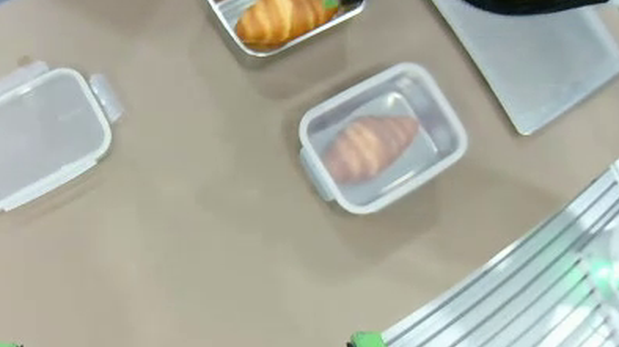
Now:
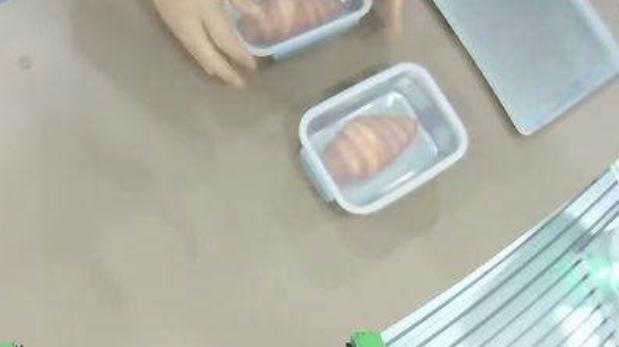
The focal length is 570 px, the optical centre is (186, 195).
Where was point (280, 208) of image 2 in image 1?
[280, 208]
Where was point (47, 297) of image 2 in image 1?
[48, 297]
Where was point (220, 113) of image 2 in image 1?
[220, 114]
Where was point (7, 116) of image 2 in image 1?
[7, 117]
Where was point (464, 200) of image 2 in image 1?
[464, 200]
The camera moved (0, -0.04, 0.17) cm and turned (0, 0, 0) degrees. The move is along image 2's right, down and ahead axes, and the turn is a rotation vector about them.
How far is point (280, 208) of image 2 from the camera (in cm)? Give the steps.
In image 1: (280, 208)
Lens distortion: small
Without the rotation = (280, 208) rotated by (0, 0, 0) degrees = (280, 208)
Shift in x = 280 - 280 = 0 px, too small to triangulate
Depth by eye ≈ 65.7 cm
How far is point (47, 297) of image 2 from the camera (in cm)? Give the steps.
In image 1: (48, 297)
Lens distortion: small
Without the rotation = (48, 297) rotated by (0, 0, 0) degrees = (48, 297)
Shift in x = 48 - 47 = 1 px, too small to triangulate
Depth by eye ≈ 62.5 cm
